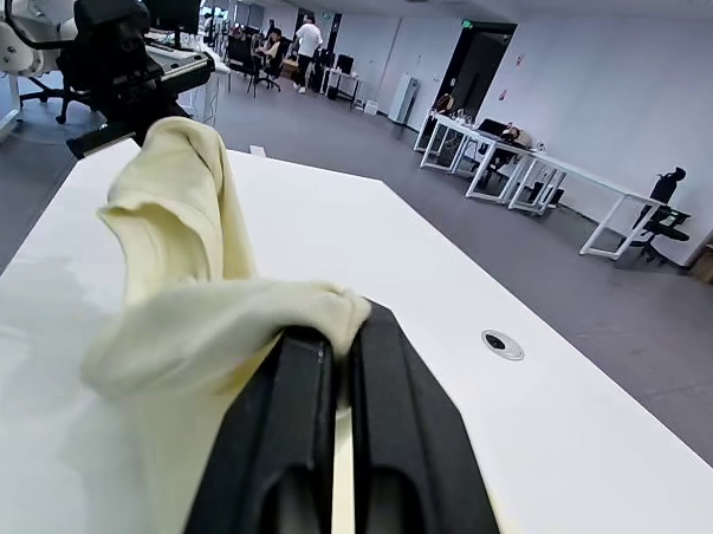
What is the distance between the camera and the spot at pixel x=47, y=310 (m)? 0.304 m
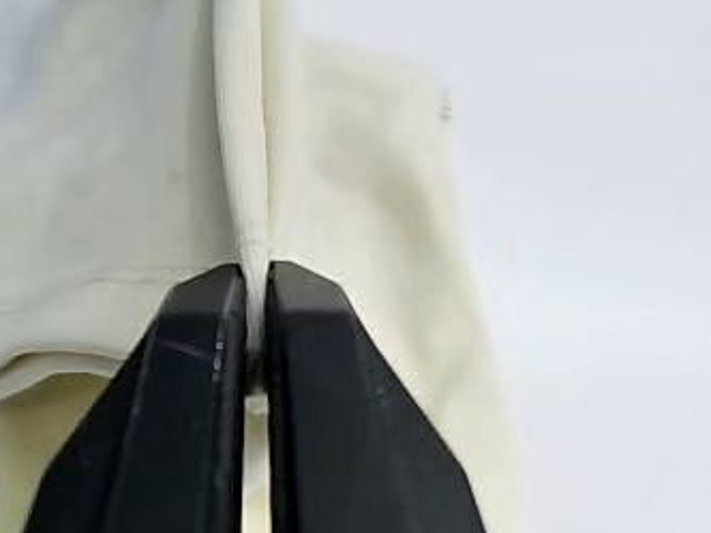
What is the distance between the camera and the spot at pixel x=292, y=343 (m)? 0.074 m
